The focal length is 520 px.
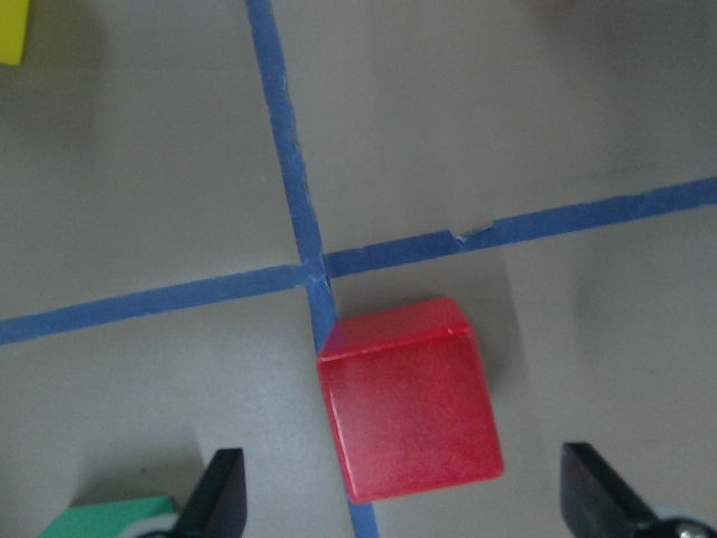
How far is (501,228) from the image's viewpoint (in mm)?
197

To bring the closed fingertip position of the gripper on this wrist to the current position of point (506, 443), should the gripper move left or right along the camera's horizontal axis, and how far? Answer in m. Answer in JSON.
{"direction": "right", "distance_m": 0.046}

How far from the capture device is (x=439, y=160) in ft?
0.64

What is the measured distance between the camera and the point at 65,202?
207mm

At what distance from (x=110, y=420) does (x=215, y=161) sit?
116 millimetres

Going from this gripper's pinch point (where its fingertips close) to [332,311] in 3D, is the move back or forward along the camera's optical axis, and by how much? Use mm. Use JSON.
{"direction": "forward", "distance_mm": 45}

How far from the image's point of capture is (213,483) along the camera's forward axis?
4.92 inches

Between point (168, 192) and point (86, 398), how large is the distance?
0.09 meters

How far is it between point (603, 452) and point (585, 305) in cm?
5.9

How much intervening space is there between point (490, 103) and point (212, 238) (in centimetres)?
11.7

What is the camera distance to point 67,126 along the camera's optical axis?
0.20m

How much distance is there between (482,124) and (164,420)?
0.568 ft

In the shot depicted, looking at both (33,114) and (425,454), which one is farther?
(33,114)

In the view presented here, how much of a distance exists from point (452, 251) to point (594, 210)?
5.4 centimetres

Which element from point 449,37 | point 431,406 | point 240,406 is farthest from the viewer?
point 240,406

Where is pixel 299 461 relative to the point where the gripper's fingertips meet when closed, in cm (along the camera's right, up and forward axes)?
(-3.7, -2.1, 5.4)

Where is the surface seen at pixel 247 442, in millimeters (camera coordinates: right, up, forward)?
(-47, -71, 214)

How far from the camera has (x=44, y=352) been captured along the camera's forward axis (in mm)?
216

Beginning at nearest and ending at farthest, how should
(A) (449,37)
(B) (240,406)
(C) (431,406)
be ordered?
(C) (431,406) → (A) (449,37) → (B) (240,406)

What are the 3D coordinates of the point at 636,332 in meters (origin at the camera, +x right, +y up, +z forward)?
(0.105, -0.024, 0.198)

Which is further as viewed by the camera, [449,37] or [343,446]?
[449,37]

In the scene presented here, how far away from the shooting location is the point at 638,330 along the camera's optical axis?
7.79 inches

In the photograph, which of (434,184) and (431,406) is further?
(434,184)

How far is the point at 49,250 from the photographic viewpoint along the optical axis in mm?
210

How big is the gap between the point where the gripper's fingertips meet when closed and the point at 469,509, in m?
0.07

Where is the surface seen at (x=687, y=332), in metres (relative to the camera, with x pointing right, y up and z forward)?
(0.124, -0.024, 0.197)

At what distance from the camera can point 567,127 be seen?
0.19 meters
